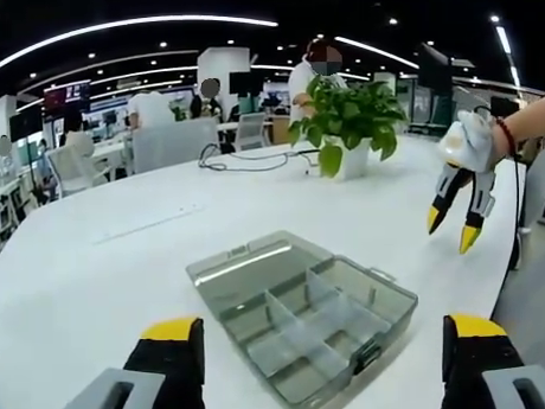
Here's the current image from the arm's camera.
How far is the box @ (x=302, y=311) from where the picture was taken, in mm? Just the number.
262
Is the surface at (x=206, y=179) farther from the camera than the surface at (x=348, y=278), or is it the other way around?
surface at (x=206, y=179)
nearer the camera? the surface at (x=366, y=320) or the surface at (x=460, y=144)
surface at (x=366, y=320)
